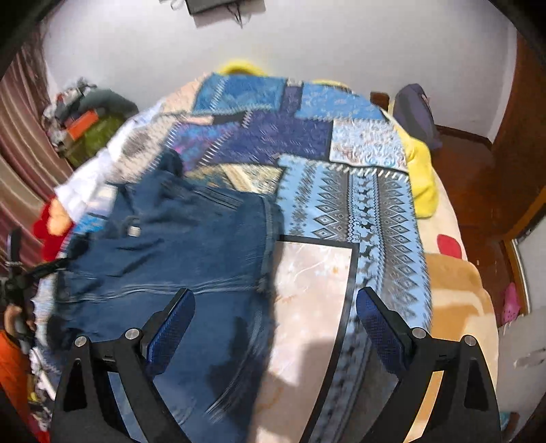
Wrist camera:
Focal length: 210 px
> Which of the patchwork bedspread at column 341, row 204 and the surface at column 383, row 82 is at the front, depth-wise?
The patchwork bedspread at column 341, row 204.
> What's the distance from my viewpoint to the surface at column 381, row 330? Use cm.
The surface at column 381, row 330 sits about 7.7 cm away.
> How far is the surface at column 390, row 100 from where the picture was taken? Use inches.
Estimated at 41.9 in.
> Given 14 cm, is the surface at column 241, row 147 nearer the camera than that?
No
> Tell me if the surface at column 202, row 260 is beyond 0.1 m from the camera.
Yes
